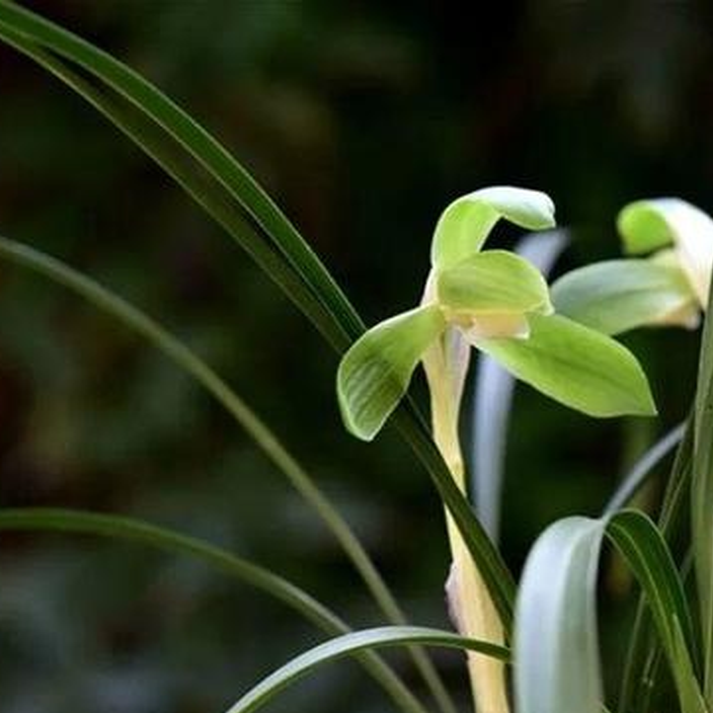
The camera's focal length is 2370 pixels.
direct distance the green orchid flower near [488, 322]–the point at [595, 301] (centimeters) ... 5.0
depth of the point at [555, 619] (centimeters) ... 26.9
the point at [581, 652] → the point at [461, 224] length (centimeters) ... 7.9
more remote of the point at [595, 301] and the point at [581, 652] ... point at [595, 301]
